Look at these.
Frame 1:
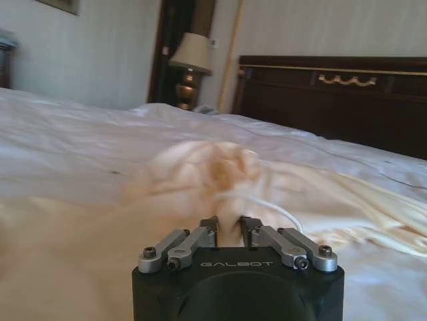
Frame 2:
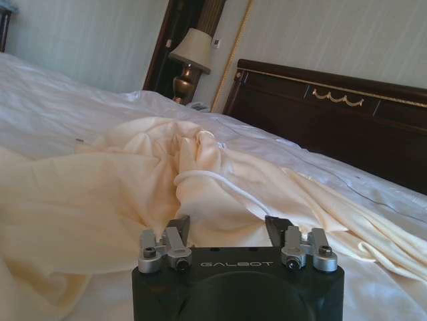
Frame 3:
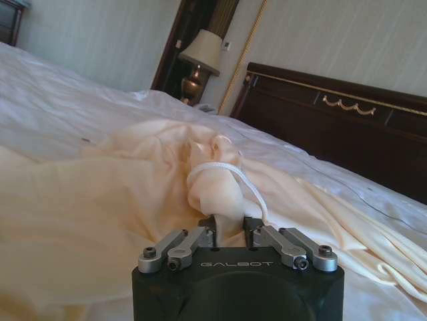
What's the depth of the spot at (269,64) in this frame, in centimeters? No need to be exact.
about 226 cm
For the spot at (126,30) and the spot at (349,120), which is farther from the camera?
the spot at (126,30)
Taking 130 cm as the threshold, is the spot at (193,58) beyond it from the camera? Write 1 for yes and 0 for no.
1
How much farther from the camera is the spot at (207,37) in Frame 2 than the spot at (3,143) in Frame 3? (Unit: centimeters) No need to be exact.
218 cm
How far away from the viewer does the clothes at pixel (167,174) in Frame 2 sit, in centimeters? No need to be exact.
about 30 cm
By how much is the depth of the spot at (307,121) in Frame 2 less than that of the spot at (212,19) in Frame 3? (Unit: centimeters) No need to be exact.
104 cm
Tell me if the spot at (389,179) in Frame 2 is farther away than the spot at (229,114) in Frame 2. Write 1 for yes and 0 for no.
0
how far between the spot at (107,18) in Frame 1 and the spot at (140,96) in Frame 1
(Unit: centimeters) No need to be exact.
about 100 cm
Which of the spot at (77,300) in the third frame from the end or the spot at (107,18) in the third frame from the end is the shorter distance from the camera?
the spot at (77,300) in the third frame from the end
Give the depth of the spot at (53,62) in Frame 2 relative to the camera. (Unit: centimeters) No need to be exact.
about 296 cm
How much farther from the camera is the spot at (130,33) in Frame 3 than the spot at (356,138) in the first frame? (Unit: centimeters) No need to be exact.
166 cm
